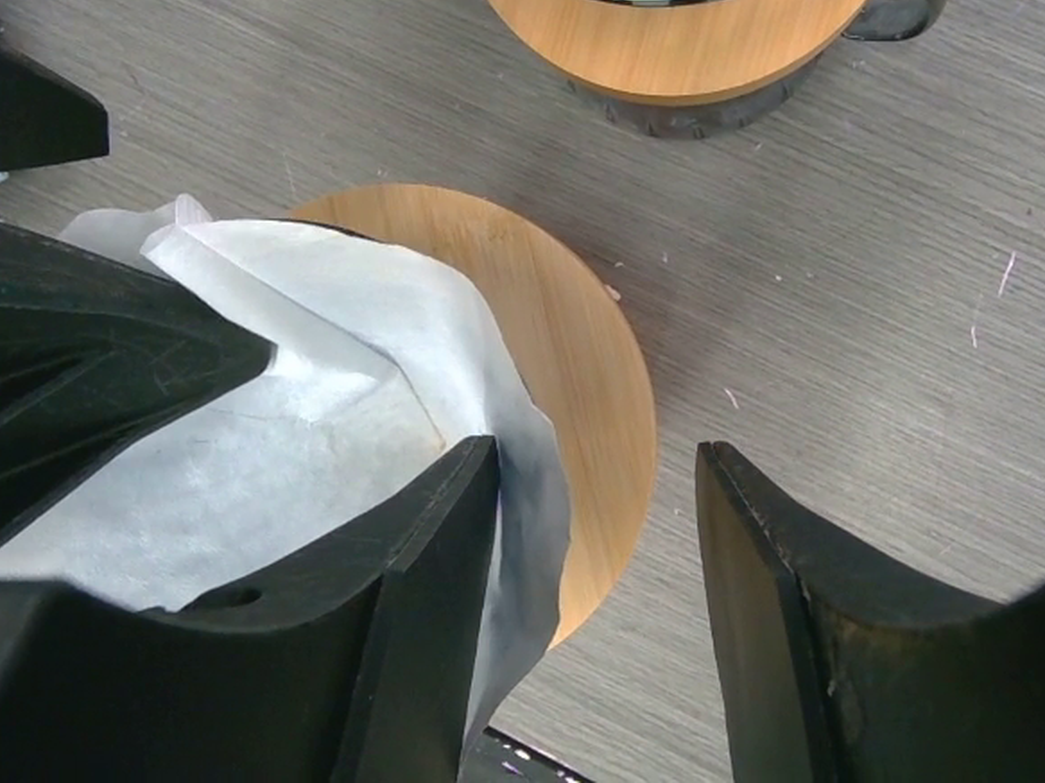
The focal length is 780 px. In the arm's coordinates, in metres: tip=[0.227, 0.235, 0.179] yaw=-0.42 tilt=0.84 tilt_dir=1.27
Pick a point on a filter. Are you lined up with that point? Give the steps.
Filter: at (307, 407)
Where the gripper would land if lowered vertically: (611, 437)
Gap right in the picture ~ -0.056 m
Gap up in the picture ~ 0.009 m
Picture right, in the arm's axes = (cos(yaw), sin(yaw)) = (cos(-0.42), sin(-0.42)) = (0.913, -0.408)
Picture up, in the arm's axes = (-sin(yaw), cos(yaw)) = (0.408, 0.913)
Move = gap right * picture right + gap up * picture up = -0.056 * (0.913, -0.408) + 0.009 * (0.408, 0.913) = (-0.047, 0.031) m
New position = tip + move = (0.227, 0.235) + (-0.047, 0.031) = (0.180, 0.266) m
Length of the move = sqrt((-0.047)**2 + 0.031**2) = 0.056 m
Lined up (within 0.02 m)? 0.056 >= 0.02, so no
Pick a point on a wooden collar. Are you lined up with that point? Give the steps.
Wooden collar: at (683, 31)
Where the gripper would land if lowered vertically: (611, 437)
Gap right in the picture ~ 0.016 m
Gap up in the picture ~ 0.100 m
Picture right, in the arm's axes = (cos(yaw), sin(yaw)) = (cos(-0.42), sin(-0.42)) = (0.913, -0.408)
Picture up, in the arm's axes = (-sin(yaw), cos(yaw)) = (0.408, 0.913)
Move = gap right * picture right + gap up * picture up = 0.016 * (0.913, -0.408) + 0.100 * (0.408, 0.913) = (0.055, 0.085) m
New position = tip + move = (0.227, 0.235) + (0.055, 0.085) = (0.282, 0.320) m
Length of the move = sqrt(0.055**2 + 0.085**2) = 0.101 m
Lined up (within 0.02 m)? 0.101 >= 0.02, so no
